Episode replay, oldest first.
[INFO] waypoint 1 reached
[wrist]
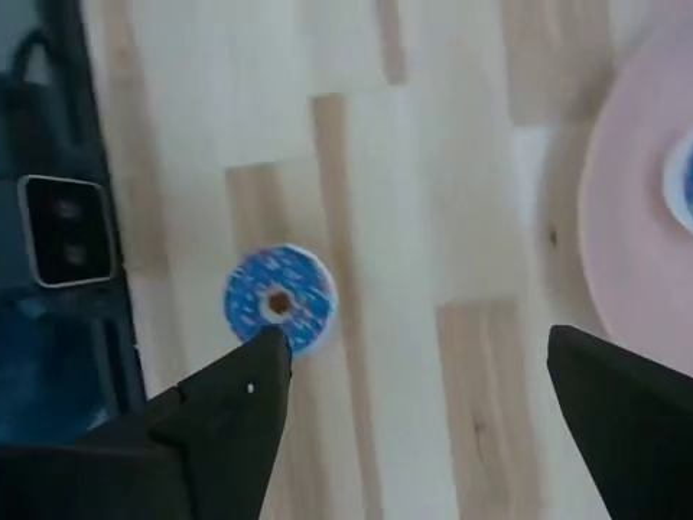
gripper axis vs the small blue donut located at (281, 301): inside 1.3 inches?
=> no
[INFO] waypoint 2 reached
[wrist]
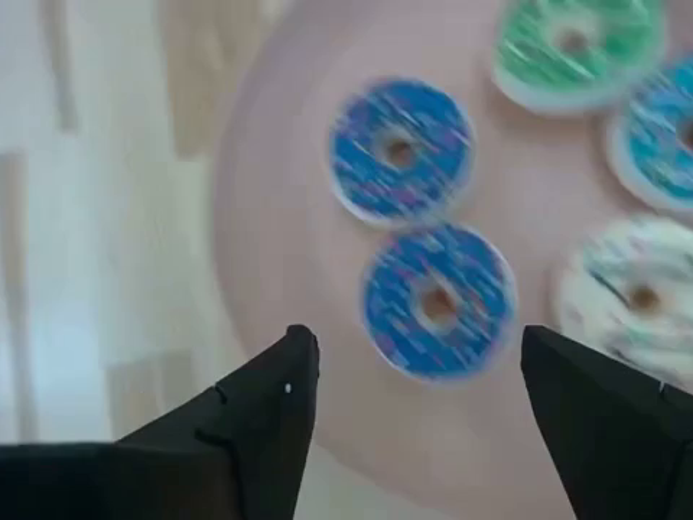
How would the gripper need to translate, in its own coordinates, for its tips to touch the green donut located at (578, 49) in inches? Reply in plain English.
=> Shift 1.8 inches to the right, 2.6 inches up and 2.0 inches forward.
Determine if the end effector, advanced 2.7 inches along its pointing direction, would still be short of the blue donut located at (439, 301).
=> no
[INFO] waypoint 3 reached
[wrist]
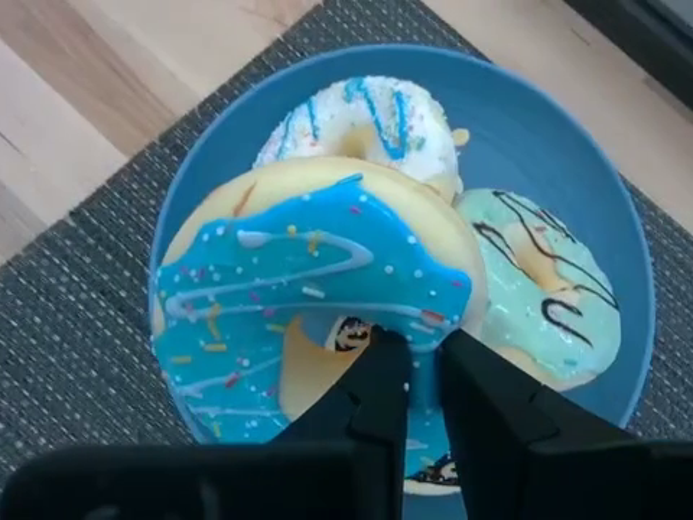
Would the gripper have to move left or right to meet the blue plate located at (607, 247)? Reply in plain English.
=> Right, no doubt.
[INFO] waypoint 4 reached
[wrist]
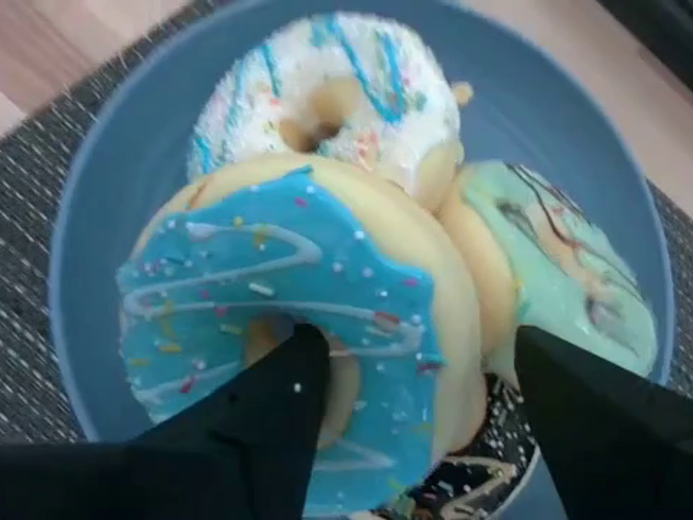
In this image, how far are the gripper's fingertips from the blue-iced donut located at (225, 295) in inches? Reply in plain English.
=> It's 1.8 inches.
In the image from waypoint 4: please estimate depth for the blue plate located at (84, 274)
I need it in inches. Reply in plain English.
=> Around 5.0 inches.
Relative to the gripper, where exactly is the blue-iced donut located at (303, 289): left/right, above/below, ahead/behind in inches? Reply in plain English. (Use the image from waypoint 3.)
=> Travel 1.0 inches to the left, 0.6 inches up and 0.1 inches back.
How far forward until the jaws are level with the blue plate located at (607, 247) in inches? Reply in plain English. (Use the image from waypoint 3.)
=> 3.9 inches from the fingertips.
